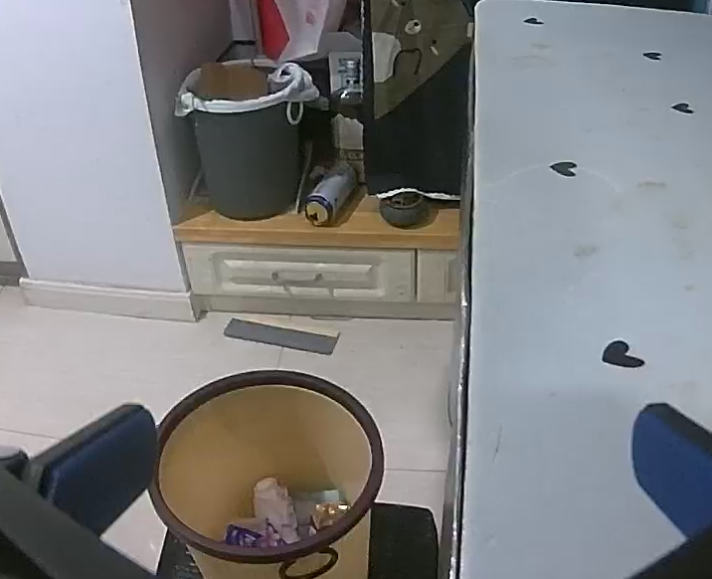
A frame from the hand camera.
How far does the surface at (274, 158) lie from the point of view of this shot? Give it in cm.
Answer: 144cm
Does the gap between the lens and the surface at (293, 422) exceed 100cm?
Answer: no
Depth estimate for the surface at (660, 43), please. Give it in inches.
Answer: 37in
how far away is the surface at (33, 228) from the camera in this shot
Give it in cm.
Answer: 158cm
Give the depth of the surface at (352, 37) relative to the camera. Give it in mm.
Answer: 1421mm
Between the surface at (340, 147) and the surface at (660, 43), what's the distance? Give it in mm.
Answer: 767mm
